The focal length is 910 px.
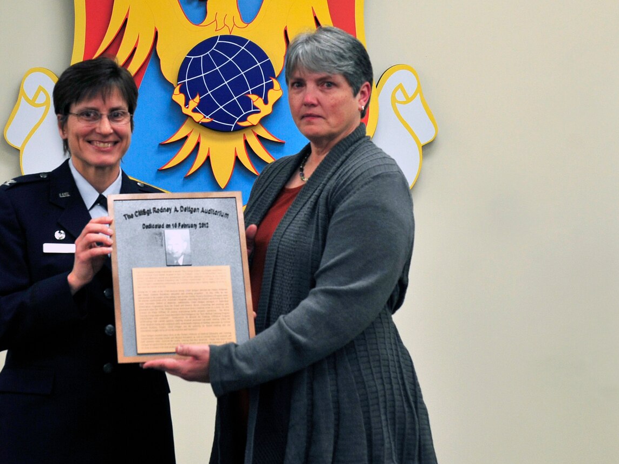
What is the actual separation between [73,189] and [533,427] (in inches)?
65.9

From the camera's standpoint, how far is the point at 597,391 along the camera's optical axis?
289cm

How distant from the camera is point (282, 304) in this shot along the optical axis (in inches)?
67.4

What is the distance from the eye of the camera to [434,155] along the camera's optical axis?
282 centimetres

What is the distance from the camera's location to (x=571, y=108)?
288 centimetres

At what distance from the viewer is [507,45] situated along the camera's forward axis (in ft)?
9.36

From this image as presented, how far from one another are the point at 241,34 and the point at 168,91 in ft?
0.91

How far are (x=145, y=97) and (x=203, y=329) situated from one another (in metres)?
1.18

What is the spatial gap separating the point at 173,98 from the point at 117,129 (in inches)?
32.9

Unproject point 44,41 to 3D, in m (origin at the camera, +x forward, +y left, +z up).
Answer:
(2.68, 0.79, 0.57)

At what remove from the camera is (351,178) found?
169 centimetres

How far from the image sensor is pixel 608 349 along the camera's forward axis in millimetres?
2894

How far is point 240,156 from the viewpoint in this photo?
8.92 ft

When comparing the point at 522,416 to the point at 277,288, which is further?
the point at 522,416

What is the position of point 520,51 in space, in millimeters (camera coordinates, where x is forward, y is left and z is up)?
(2861, -653, 560)

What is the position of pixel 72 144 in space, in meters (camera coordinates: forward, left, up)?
(1.89, 0.50, 0.18)

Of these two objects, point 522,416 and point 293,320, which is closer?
point 293,320

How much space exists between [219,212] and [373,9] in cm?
126

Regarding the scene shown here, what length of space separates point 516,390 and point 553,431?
0.56 feet

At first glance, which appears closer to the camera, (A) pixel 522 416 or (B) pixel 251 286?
(B) pixel 251 286

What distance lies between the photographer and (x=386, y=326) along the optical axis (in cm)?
172
